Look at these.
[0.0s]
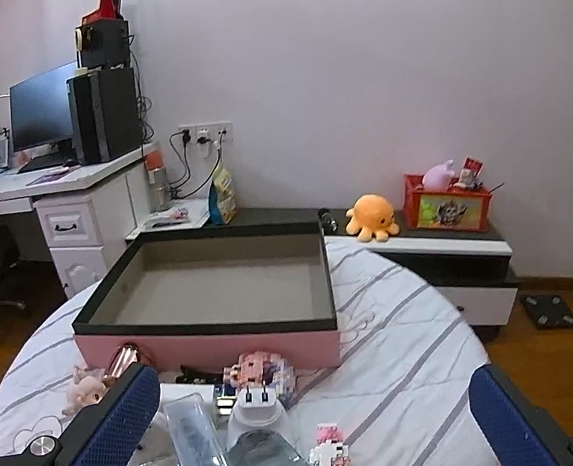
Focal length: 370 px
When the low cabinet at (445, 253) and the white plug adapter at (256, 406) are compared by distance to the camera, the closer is the white plug adapter.
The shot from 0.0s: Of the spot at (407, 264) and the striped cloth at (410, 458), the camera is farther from the spot at (407, 264).
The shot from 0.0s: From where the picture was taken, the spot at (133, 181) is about 1.45 meters away.
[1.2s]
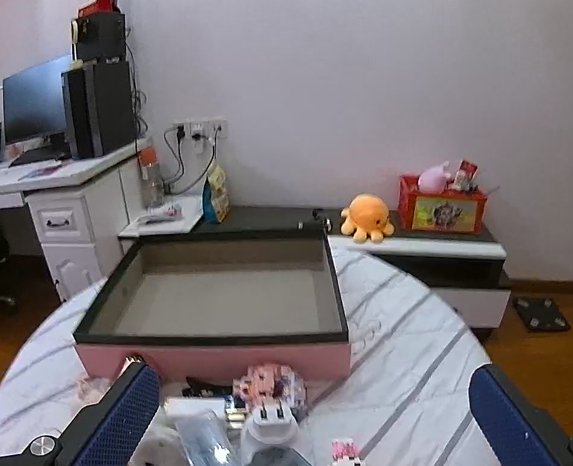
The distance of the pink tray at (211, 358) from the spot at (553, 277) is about 1.93 meters.
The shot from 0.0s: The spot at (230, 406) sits 0.29 meters from the camera.
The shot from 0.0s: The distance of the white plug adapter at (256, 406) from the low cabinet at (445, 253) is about 1.11 meters.
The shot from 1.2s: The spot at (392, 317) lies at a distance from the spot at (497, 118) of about 1.34 meters.
